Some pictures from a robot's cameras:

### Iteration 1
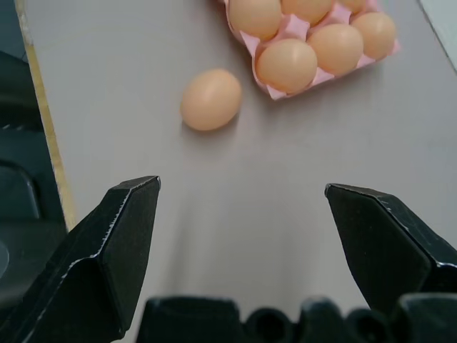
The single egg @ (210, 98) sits 19.1cm from the camera.
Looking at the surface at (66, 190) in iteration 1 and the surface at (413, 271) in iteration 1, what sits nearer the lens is the surface at (413, 271) in iteration 1.

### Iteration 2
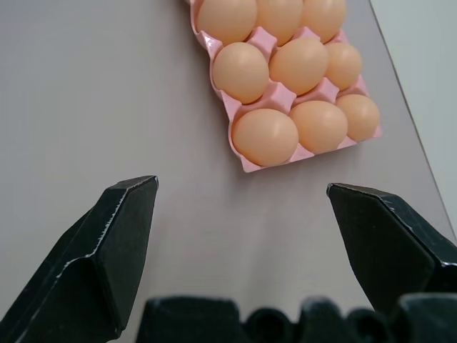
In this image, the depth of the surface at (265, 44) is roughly 20.7cm.

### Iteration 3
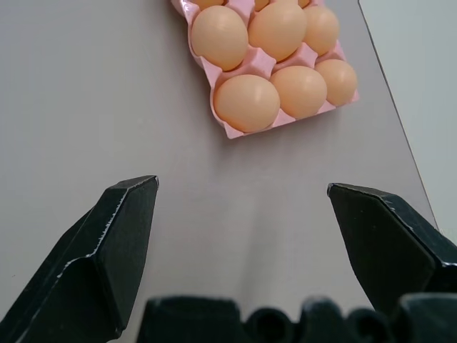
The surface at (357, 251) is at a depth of 8.4cm.
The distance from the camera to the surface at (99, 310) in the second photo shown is 6.3cm.
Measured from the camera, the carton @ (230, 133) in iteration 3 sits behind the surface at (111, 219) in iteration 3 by 11.8cm.
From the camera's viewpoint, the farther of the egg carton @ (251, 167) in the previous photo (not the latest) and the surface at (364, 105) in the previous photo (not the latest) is the surface at (364, 105) in the previous photo (not the latest).
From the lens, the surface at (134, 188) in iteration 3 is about 8.0cm away.
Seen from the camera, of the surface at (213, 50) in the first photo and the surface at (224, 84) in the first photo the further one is the surface at (213, 50) in the first photo.
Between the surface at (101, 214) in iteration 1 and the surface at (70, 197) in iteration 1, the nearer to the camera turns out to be the surface at (101, 214) in iteration 1.
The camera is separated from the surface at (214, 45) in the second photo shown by 19.9cm.
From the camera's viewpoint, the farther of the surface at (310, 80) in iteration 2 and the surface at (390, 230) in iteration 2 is the surface at (310, 80) in iteration 2.
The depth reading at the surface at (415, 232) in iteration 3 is 6.3cm.
